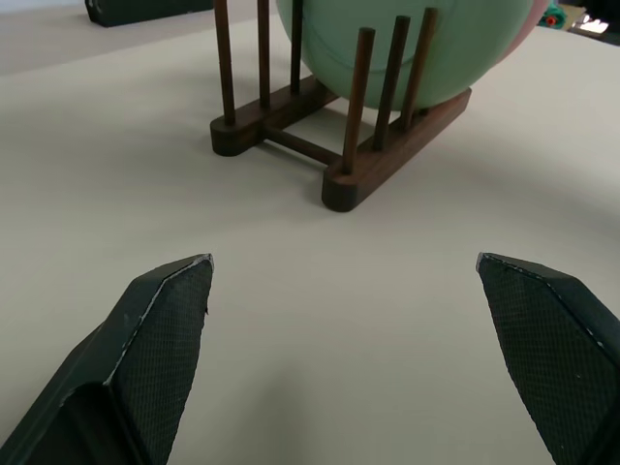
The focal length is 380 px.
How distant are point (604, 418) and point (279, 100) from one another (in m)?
0.288

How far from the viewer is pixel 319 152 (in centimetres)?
25.5

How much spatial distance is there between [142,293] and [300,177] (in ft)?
0.634

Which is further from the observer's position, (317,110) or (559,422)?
(317,110)

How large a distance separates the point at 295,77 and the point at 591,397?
0.962 ft

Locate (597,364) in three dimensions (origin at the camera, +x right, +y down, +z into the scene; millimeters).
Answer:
(46, 21, 61)

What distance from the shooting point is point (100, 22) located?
0.483 metres

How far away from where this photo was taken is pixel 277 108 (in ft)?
0.963

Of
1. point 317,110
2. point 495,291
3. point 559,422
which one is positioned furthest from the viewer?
point 317,110

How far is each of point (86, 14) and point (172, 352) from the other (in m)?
0.627

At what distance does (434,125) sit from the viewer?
0.302 metres

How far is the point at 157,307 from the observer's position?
6.9 centimetres

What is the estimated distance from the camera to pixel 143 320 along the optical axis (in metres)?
0.065

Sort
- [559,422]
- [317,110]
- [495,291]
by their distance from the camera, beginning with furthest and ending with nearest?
1. [317,110]
2. [495,291]
3. [559,422]

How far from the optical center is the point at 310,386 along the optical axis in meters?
0.141

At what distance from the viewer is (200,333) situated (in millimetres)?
94

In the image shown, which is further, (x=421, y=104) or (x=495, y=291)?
(x=421, y=104)

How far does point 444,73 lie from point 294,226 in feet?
0.464

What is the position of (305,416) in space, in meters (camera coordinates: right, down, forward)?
(-0.002, 0.063, 0.132)

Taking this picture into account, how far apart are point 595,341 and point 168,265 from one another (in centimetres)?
8.3

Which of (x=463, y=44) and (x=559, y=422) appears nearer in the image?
(x=559, y=422)

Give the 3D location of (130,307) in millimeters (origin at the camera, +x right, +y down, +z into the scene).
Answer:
(-32, 13, 68)

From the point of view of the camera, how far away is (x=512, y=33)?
22.2 centimetres
